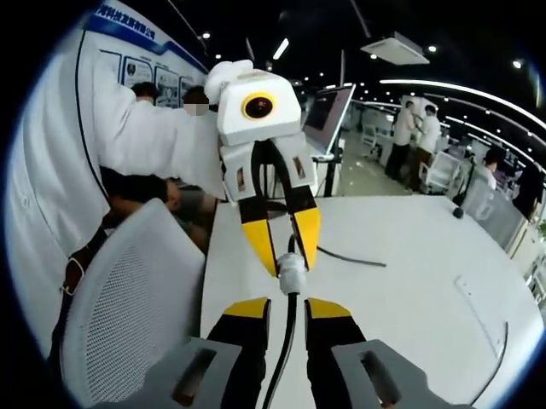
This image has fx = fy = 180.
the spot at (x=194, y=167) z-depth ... 24.9 cm
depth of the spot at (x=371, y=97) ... 399.4 cm
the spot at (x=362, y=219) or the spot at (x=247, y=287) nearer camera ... the spot at (x=247, y=287)
